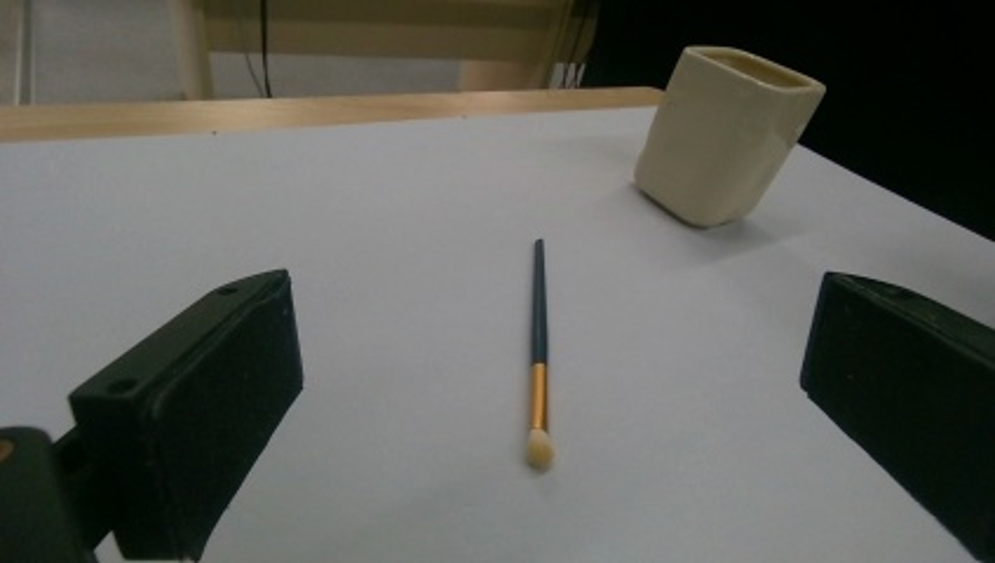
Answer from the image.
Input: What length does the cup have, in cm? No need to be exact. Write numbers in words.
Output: Thirteen centimetres.
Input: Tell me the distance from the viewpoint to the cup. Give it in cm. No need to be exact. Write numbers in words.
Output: Thirty-two centimetres.
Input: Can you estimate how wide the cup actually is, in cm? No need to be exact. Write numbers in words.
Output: Nine centimetres.
